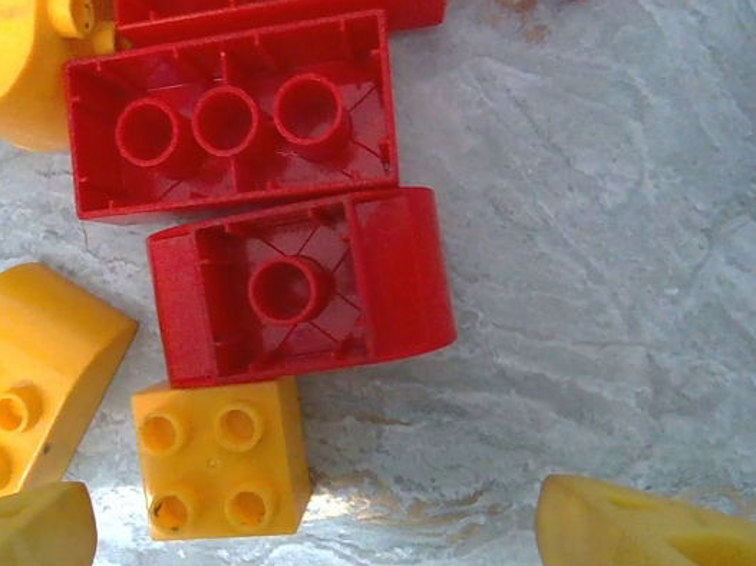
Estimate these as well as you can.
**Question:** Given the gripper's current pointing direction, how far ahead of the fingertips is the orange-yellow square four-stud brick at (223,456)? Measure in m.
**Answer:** 0.021 m

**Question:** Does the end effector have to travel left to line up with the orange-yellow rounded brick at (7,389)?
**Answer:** Yes

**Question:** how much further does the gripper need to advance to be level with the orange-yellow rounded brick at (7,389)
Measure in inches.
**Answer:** 1.2 in

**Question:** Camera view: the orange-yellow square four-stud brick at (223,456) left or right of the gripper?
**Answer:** Left

